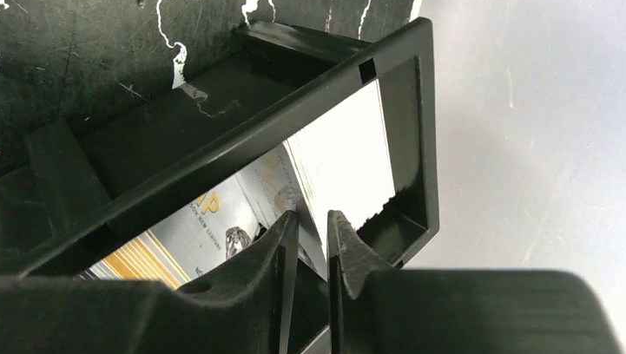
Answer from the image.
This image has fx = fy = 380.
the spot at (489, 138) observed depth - 10 in
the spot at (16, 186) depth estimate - 5 in
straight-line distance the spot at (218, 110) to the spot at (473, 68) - 7 in
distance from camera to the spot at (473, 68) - 10 in
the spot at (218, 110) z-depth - 6 in
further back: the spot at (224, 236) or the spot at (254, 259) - the spot at (224, 236)
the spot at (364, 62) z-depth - 5 in
